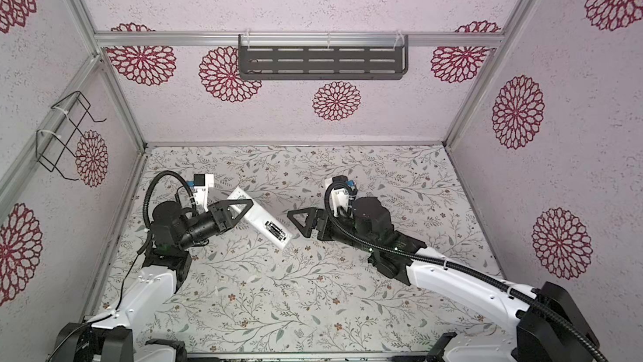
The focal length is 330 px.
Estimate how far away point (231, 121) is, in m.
1.197
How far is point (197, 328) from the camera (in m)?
0.822
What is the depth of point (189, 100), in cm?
112.9
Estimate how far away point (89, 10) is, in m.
0.898
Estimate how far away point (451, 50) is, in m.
1.001
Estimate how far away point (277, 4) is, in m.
0.885
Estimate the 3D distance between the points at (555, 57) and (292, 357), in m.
0.979
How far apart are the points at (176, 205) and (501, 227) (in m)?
0.972
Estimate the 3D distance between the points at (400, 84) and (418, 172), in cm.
31.3
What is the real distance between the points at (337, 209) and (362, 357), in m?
0.384
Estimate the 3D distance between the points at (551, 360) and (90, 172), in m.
1.089
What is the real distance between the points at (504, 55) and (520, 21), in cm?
10.1
